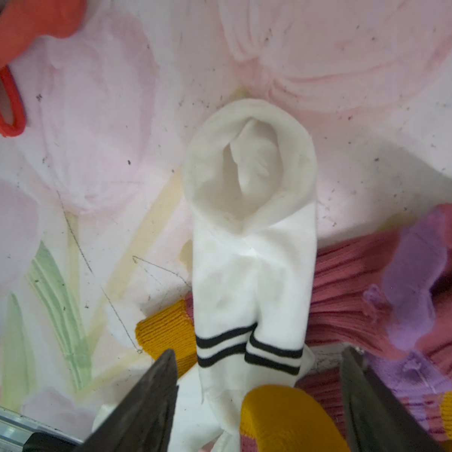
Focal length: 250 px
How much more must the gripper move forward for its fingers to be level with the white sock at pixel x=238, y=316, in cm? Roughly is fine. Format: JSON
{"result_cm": 4}

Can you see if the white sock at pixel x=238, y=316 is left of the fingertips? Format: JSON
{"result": true}

